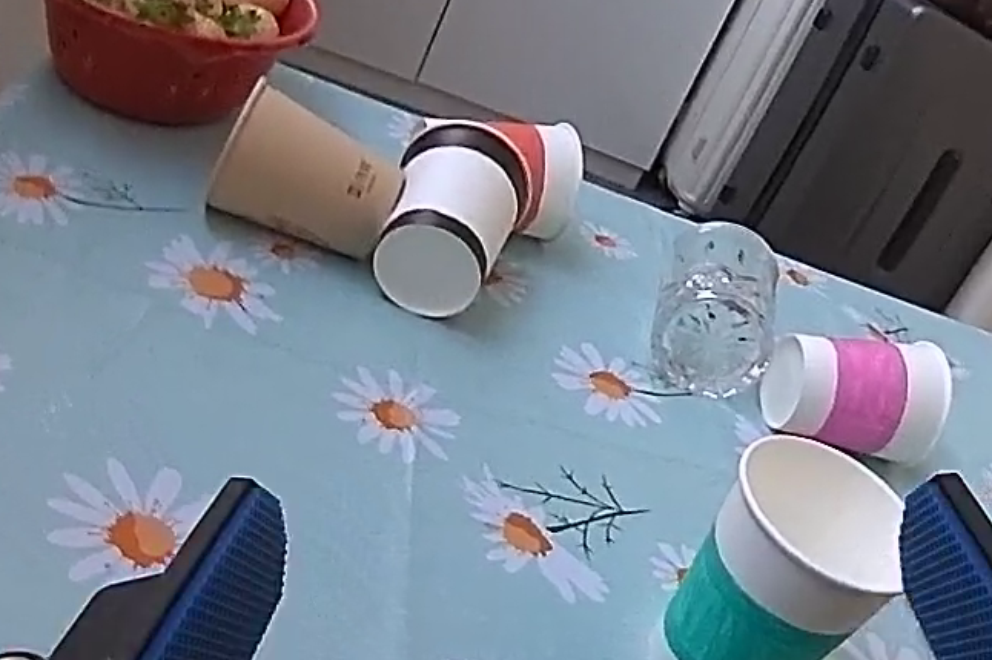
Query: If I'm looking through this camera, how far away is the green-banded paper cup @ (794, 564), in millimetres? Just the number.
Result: 279
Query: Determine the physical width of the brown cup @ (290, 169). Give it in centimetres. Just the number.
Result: 6
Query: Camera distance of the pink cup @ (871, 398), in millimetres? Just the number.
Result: 499
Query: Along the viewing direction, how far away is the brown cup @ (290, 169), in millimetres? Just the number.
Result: 436
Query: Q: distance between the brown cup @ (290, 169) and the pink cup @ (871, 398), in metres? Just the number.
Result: 0.32
